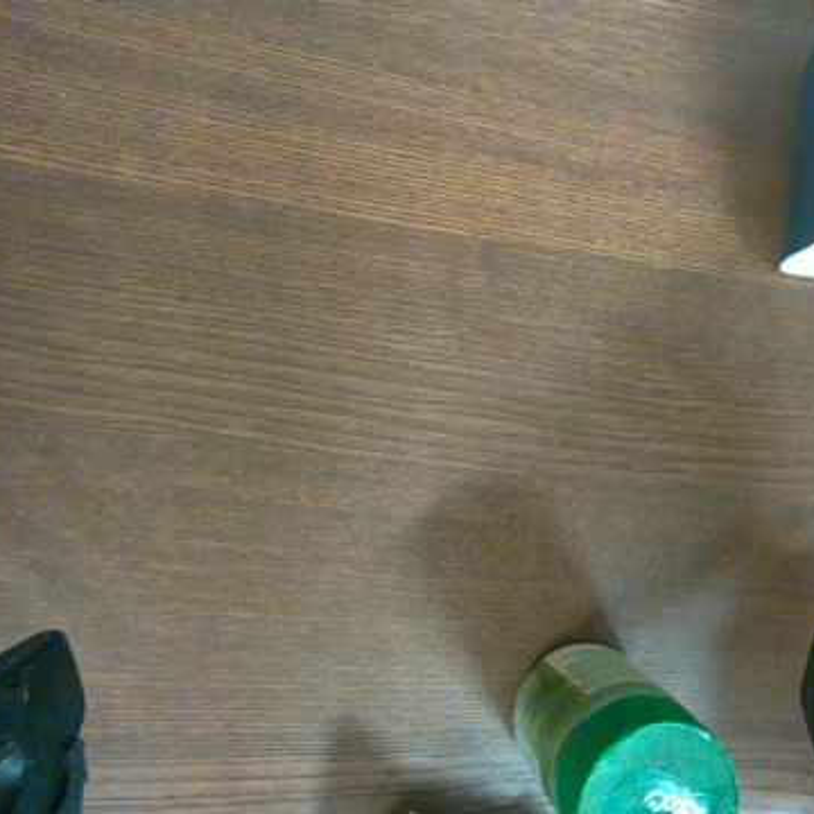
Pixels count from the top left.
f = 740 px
* **pre-approach end effector alignment for the green-lidded jar:** Right: 7 centimetres, down: 16 centimetres
* **the green-lidded jar forward separation from the fingertips along the gripper's pointing direction:** 12 centimetres
